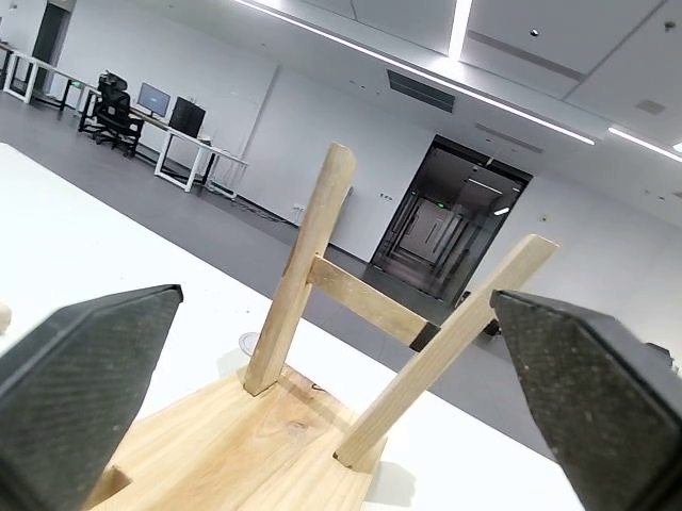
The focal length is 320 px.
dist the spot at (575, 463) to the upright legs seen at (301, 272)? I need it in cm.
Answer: 21.5
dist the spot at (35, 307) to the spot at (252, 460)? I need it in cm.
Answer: 22.0
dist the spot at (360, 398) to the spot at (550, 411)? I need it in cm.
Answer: 31.2
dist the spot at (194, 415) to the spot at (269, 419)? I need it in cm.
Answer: 5.4
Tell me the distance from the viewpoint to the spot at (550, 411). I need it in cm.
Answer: 6.9
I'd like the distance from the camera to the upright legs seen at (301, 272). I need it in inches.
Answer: 10.2
